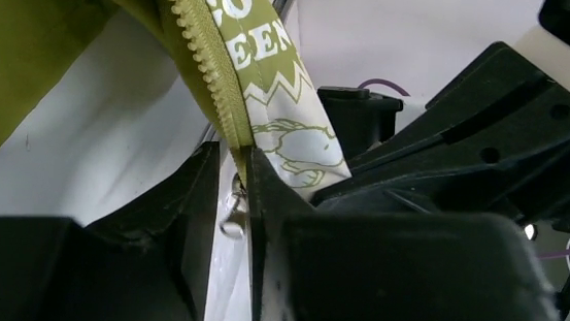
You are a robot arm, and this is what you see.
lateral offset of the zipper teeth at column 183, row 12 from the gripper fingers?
left: 12 millimeters

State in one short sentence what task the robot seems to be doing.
The gripper seems to be working the zipper on a green fabric item.

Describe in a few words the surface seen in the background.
A plain white surface

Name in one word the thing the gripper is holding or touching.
Zipper

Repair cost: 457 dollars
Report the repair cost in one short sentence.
The repair cost is 457 dollars.

